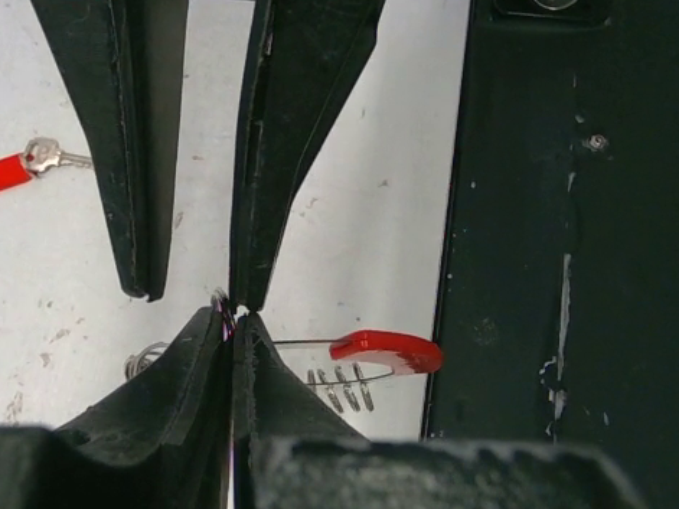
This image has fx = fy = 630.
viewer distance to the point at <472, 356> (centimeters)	35
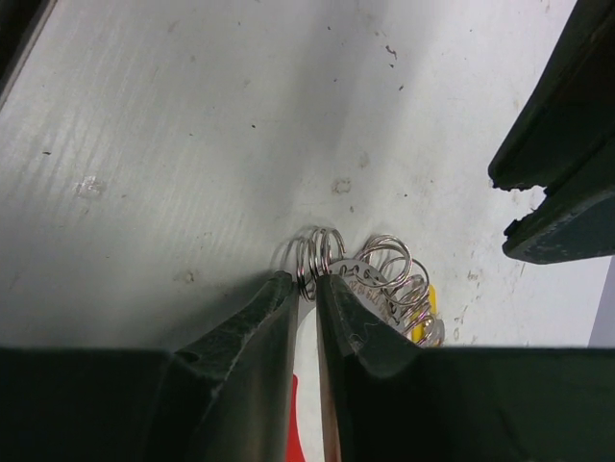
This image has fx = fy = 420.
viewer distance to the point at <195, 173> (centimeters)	12
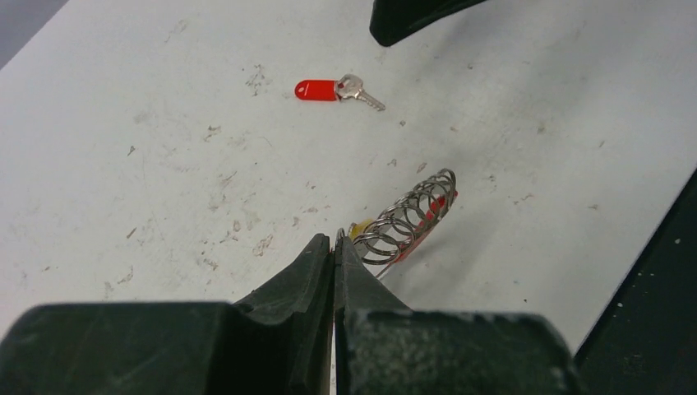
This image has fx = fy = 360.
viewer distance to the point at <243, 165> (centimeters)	33
